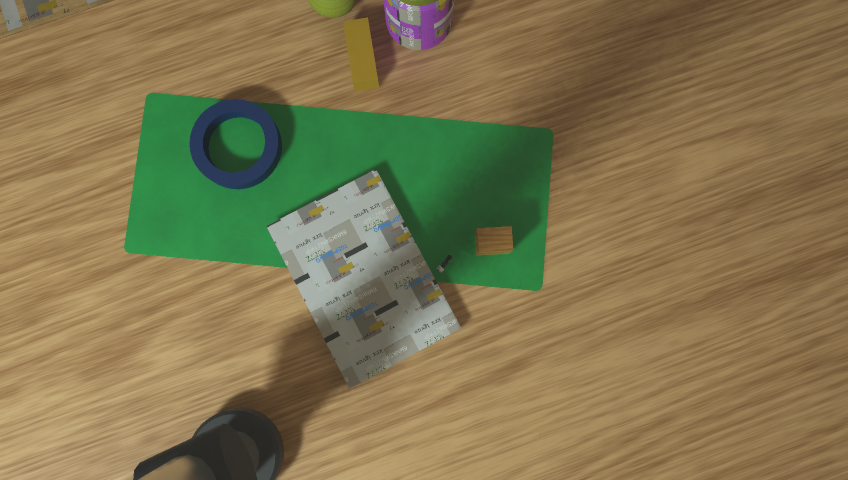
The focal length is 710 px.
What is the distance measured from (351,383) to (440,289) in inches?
6.03

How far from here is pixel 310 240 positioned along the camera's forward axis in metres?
0.862

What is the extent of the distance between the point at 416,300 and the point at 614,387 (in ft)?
0.856

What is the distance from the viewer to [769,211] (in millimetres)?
884

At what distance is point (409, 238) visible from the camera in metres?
0.862

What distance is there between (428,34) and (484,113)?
0.120 m

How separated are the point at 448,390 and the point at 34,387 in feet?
1.637

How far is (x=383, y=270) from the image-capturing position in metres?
0.857

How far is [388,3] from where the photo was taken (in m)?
0.811

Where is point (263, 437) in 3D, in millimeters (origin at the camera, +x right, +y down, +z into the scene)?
(-184, 227, 816)

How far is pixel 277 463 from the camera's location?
2.674ft

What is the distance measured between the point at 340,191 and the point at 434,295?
17.1 centimetres

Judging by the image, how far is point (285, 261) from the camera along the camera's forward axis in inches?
33.80

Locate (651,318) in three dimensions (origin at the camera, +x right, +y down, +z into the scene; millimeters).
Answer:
(278, 96, 868)

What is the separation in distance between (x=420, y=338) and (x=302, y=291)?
152 mm

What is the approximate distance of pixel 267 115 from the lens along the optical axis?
2.862 feet

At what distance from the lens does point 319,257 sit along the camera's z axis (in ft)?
2.819

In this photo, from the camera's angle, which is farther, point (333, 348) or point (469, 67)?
point (469, 67)

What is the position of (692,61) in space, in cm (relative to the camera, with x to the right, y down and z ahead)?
(34.2, -22.8, 90.7)
